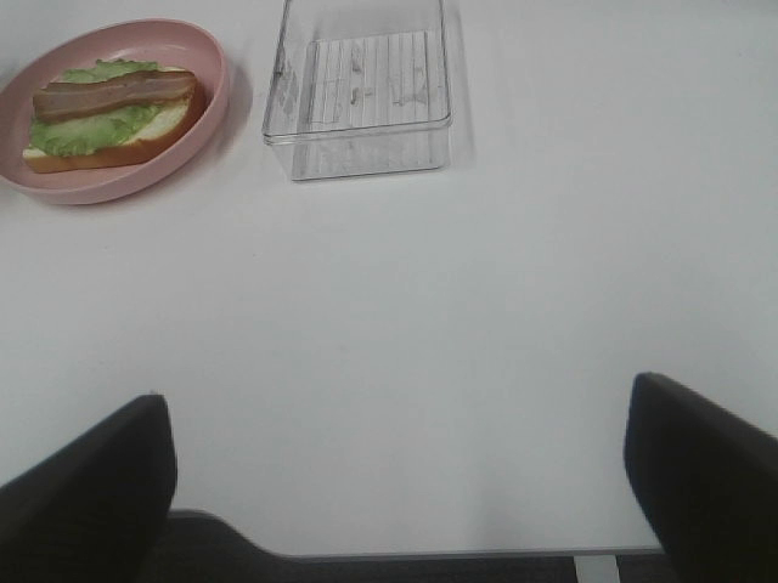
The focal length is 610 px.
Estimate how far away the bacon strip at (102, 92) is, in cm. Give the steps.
Actual size: about 13.0 cm
Edges: (35, 105), (195, 76)
Size in pixels = sqrt((195 - 35)^2 + (105 - 76)^2) = 163 px
Distance = focal length * actual size / size in pixels = 610 * 13.0 / 163 = 48.7 cm
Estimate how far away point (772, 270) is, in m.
0.361
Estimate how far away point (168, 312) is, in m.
0.400
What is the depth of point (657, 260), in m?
0.375
